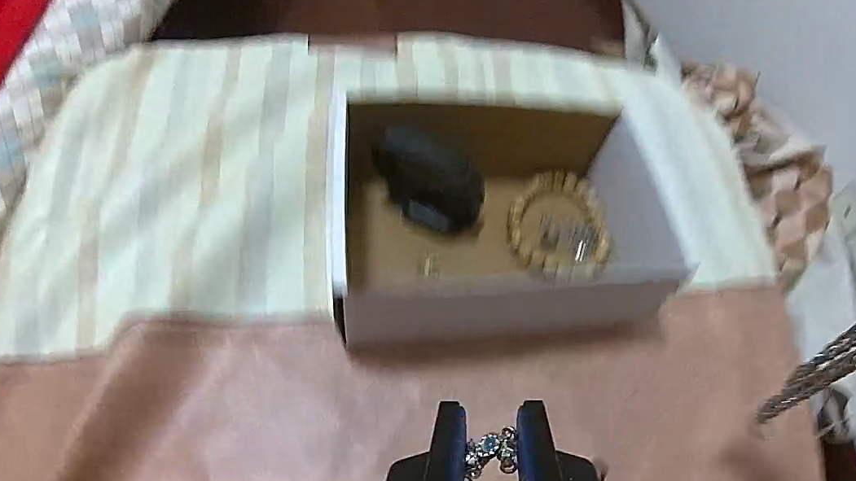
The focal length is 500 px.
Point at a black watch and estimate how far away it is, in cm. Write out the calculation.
Pixel: (432, 182)
Endpoints: (370, 145), (480, 214)
Span in the image = √((480 - 370)² + (214 - 145)²) = 130 px
True span ≈ 7.4 cm
Distance = focal length × true span / span in the image = 500 × 7.4 / 130 = 28.5 cm
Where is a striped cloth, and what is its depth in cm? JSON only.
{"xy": [175, 189], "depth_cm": 26.6}
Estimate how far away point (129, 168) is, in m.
0.265
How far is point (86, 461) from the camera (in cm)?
17.6
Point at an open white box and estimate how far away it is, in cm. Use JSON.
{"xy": [509, 308], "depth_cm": 24.2}
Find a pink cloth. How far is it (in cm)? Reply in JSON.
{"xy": [199, 449], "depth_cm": 20.9}
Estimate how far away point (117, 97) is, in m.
0.287
